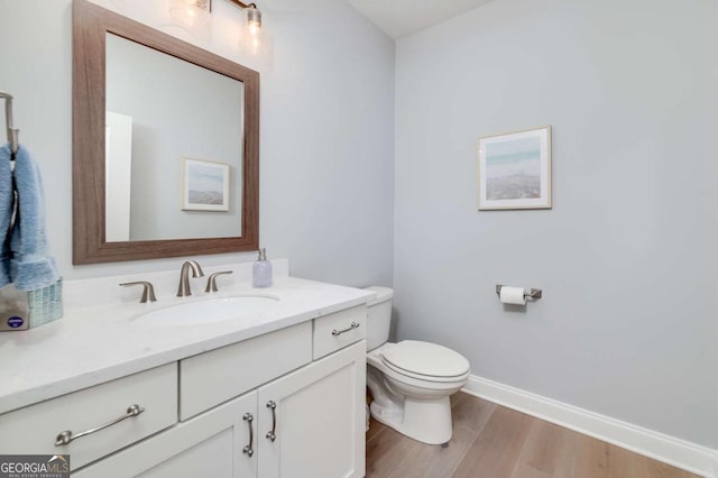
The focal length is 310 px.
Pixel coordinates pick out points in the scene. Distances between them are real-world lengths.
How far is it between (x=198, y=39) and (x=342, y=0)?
3.53 ft

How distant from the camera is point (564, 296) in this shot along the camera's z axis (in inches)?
68.2

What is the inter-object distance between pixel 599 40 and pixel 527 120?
18.7 inches

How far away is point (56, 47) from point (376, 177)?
1.66 meters

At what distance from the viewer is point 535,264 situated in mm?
1820

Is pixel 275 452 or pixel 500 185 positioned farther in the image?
pixel 500 185

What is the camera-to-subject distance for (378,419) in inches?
69.2

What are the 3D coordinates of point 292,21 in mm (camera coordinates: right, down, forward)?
(-348, -1133, 1604)

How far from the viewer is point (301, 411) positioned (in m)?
0.99

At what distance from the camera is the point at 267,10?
1.49m

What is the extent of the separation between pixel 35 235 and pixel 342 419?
41.8 inches

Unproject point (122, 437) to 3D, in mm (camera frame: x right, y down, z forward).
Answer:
(-481, 403, 625)

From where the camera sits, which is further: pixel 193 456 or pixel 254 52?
pixel 254 52

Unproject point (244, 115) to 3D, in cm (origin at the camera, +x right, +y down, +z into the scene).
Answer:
(-53, -58, 143)

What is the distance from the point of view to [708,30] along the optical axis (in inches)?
54.2

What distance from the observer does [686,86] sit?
1.43 meters

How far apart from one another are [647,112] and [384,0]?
62.4 inches

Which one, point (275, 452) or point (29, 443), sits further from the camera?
point (275, 452)

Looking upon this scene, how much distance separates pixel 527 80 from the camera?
182 centimetres

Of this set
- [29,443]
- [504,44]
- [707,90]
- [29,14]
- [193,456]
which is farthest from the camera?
[504,44]

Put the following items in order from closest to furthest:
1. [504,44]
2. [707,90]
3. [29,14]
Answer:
[29,14], [707,90], [504,44]

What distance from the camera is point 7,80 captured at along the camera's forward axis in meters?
0.87

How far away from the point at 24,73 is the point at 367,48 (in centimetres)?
178
